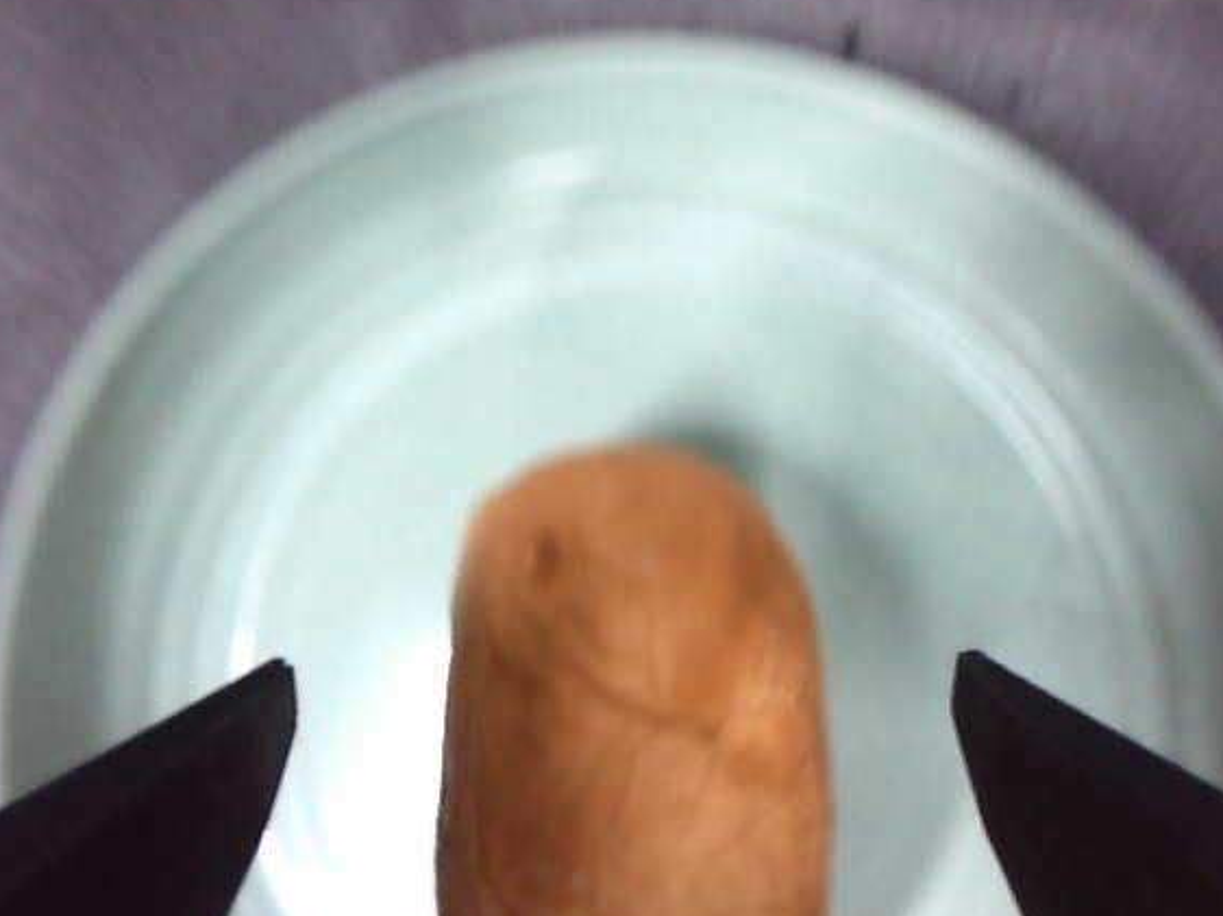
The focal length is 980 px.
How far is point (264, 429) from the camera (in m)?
0.170
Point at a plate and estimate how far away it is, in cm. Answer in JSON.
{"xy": [760, 257], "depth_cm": 16.0}
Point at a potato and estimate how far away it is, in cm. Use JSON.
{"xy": [634, 814], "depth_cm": 11.3}
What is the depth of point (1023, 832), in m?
0.098
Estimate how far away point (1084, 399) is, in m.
0.148
